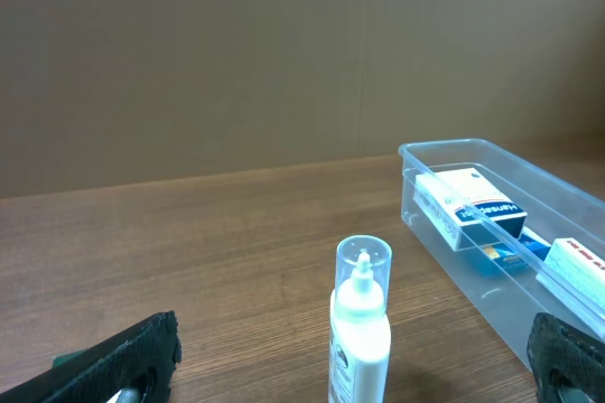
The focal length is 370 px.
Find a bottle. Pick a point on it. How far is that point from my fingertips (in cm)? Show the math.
Where the fingertips would meet: pixel (352, 331), depth ≈ 9.5 cm
Bottle: pixel (363, 256), depth ≈ 18.8 cm
Forward = object depth - fingertip depth = 18.8 - 9.5 = 9.3 cm
Right of the fingertips ≈ 0.5 cm
Down from the fingertips ≈ -0.6 cm
Straight-line distance = sqrt(forward^2 + right^2 + down^2) = sqrt(9.3^2 + 0.5^2 + (-0.6)^2) = 9.3 cm
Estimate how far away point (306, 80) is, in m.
0.57
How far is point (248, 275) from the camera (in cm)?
38.1
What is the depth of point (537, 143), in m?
0.76
